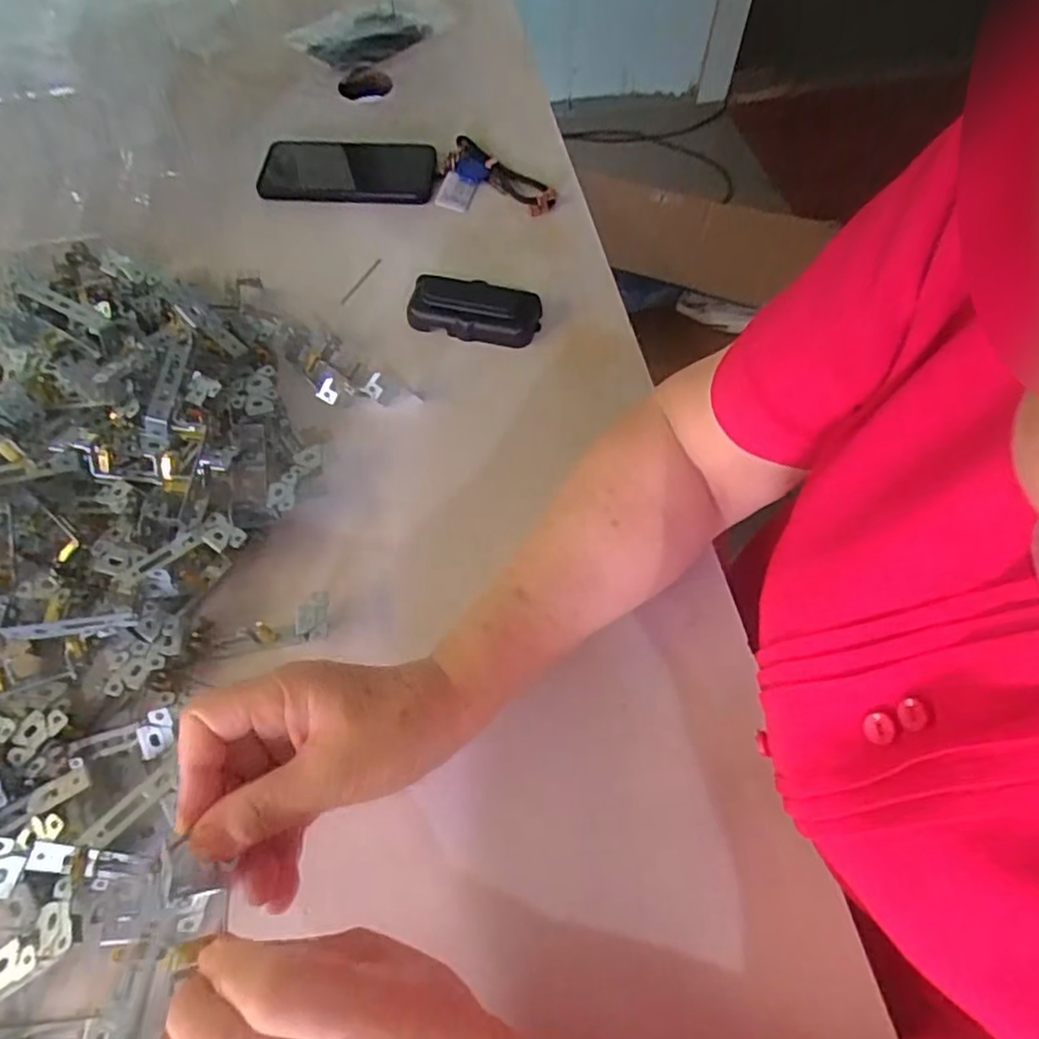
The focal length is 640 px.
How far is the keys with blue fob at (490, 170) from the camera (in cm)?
60.6
